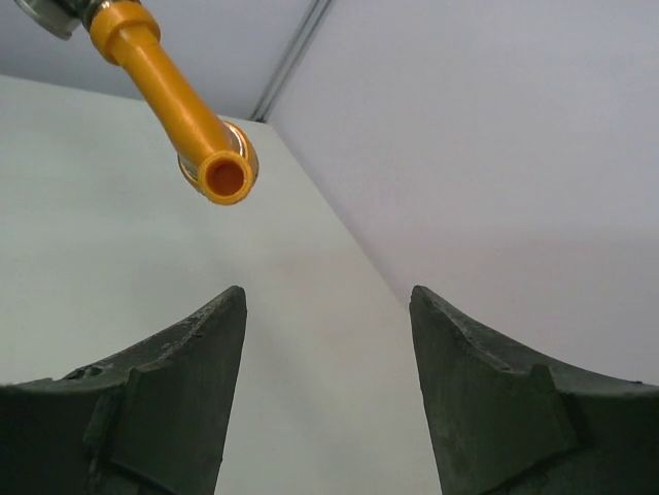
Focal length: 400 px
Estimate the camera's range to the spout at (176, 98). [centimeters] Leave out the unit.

15.6

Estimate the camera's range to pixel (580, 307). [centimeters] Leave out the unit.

60.6

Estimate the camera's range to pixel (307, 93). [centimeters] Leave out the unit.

92.4

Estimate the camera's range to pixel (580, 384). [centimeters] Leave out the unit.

6.4

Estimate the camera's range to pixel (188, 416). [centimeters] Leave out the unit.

8.7

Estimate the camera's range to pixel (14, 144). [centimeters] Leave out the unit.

52.8

